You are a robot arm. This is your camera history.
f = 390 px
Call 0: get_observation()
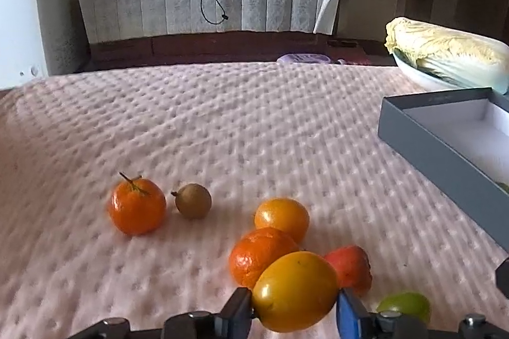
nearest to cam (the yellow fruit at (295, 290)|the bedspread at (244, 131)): The yellow fruit
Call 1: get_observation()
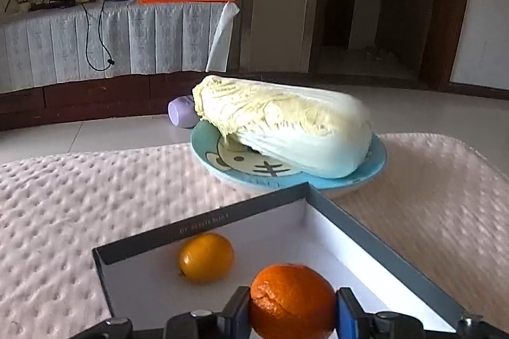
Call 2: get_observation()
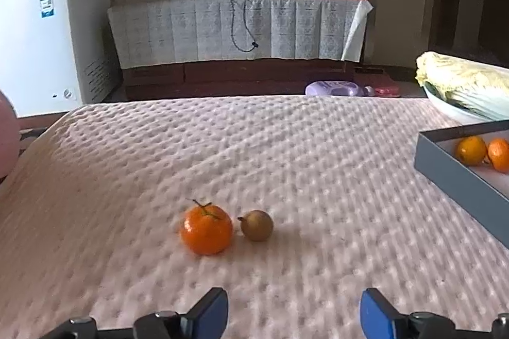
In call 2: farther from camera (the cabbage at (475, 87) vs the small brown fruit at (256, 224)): The cabbage
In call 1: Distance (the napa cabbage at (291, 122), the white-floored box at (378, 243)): 15.3 cm
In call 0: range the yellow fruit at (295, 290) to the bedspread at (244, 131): 24.5 cm
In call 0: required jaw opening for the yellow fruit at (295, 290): 3.6 cm
